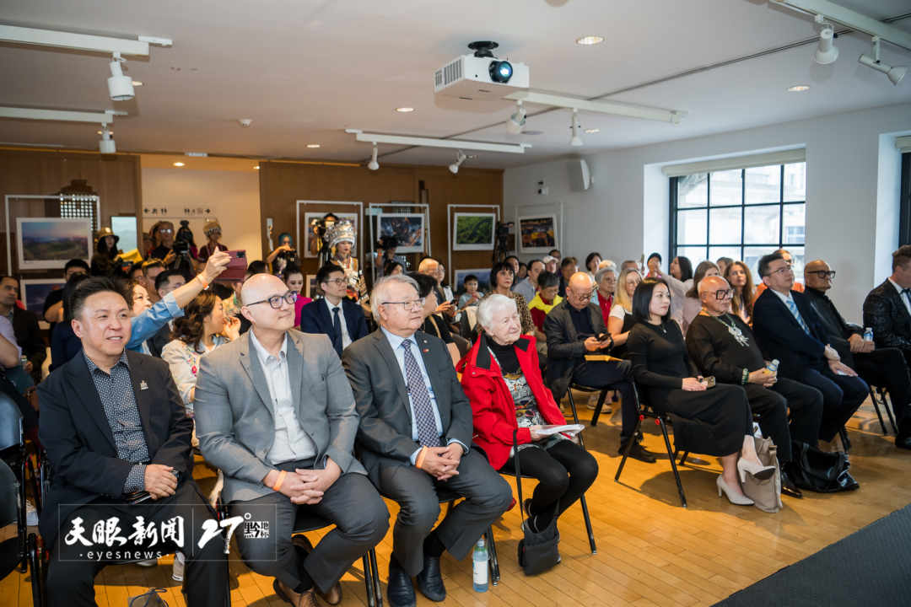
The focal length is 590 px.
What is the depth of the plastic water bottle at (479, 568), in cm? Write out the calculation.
Edge pixels: (482, 537), (481, 592)
True size ~ 25.0 cm
Size in pixels = sqrt((482 - 481)**2 + (592 - 537)**2) = 55 px
Depth = focal length * true size / size in pixels = 590 * 25.0 / 55 = 268.2 cm
